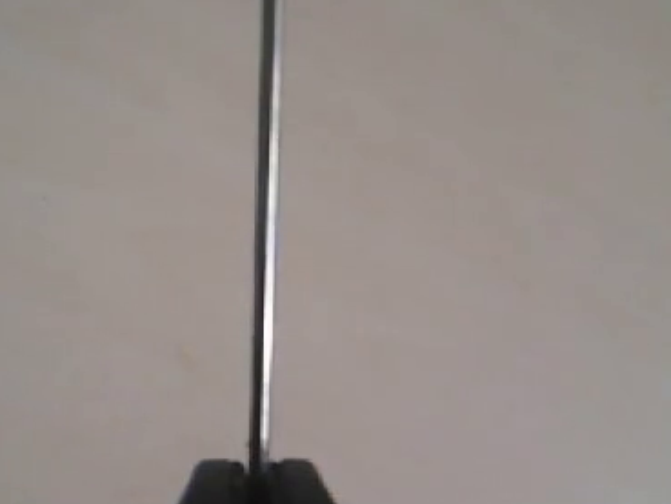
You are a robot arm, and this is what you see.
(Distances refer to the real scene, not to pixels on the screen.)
**Please compute the straight-line distance between the point at [319, 219] and the point at [60, 91]. Roughly is fine.**
My estimate is 9 centimetres.

**Please compute the straight-line distance between the point at [417, 161] and the point at [486, 417]. Roughly is fine.**
My estimate is 9 centimetres.

**Please compute the straight-line distance between the point at [400, 492] and the point at [397, 150]. Roughly is fine.**
My estimate is 12 centimetres.

**For this image, is the point at [319, 219] less than 16 centimetres away from the camera? (Y/N)**
N.

